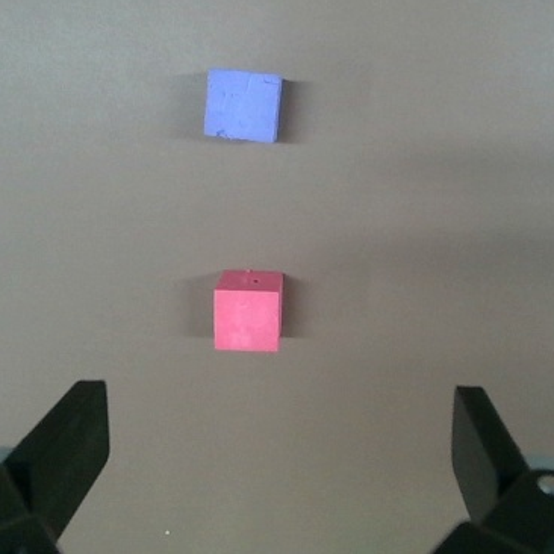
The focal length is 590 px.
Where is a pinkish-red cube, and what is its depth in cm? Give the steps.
Pixel: (248, 309)
Opposite edges: (245, 350), (249, 270)
Span in the image = √((249 - 245)² + (350 - 270)²) = 80 px
Physical span ≈ 7.9 cm
Depth = focal length · physical span / span in the image = 590 · 7.9 / 80 = 58.3 cm
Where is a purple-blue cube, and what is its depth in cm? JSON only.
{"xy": [241, 106], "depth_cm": 50.9}
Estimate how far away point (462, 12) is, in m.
0.554
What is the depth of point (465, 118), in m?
0.571
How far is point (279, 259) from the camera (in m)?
0.593
